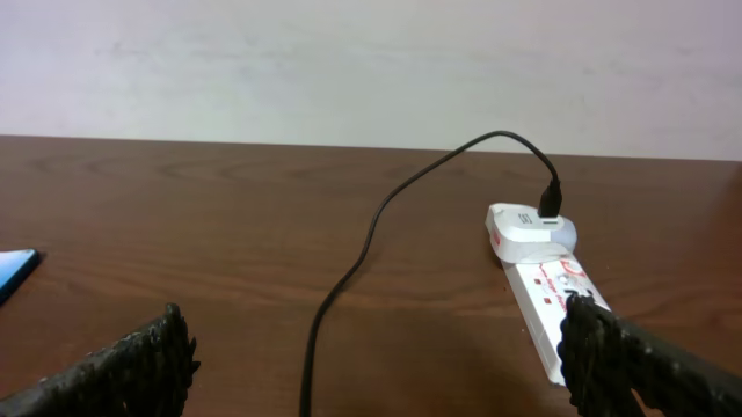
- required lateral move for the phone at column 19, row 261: Left.
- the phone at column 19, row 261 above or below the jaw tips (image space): Above.
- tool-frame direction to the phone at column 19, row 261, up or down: Down.
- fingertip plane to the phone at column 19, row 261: 23 centimeters.
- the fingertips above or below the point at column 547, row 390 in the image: Above.
